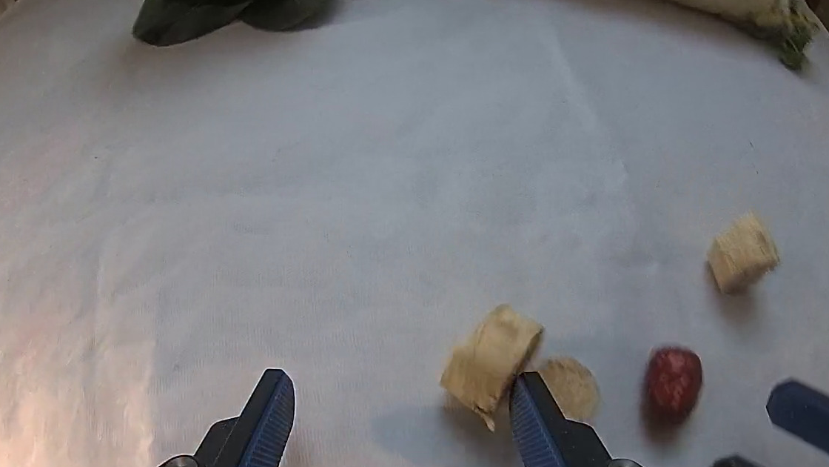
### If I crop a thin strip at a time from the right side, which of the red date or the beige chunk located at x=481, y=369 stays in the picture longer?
the beige chunk

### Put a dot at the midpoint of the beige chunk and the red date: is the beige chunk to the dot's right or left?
left

